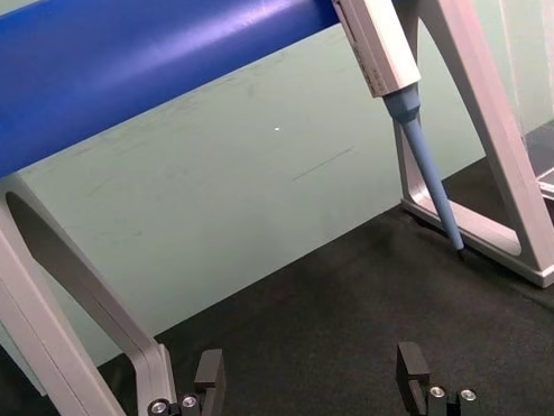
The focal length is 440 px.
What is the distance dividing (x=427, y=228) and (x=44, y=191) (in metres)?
0.536

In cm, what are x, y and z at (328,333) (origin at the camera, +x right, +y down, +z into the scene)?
(3.9, 9.6, 34.2)

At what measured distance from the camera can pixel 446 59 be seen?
0.264 meters

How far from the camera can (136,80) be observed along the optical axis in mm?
231

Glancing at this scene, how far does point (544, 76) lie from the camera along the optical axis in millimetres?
325

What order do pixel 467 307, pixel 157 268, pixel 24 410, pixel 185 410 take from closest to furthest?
pixel 185 410 → pixel 467 307 → pixel 24 410 → pixel 157 268

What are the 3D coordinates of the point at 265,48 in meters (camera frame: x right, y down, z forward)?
(-0.007, -0.090, 0.245)

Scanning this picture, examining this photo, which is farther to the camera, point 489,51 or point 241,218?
point 241,218

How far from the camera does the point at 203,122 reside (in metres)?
0.677

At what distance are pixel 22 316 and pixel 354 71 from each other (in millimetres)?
626

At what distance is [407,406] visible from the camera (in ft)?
0.523

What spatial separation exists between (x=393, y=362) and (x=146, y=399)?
19.3cm

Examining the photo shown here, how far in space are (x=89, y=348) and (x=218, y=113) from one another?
17.31 inches

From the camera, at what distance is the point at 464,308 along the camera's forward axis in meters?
0.306

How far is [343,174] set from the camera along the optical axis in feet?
2.573

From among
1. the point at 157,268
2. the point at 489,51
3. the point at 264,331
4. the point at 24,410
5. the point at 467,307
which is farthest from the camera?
the point at 157,268

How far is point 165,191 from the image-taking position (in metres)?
0.697

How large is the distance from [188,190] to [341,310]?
1.366ft

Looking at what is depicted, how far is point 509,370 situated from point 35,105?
29.9 centimetres

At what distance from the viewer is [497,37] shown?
749 mm

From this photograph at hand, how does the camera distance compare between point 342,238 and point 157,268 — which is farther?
point 157,268

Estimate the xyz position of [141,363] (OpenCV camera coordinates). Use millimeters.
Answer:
(-114, 131, 382)

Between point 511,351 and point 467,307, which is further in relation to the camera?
point 467,307
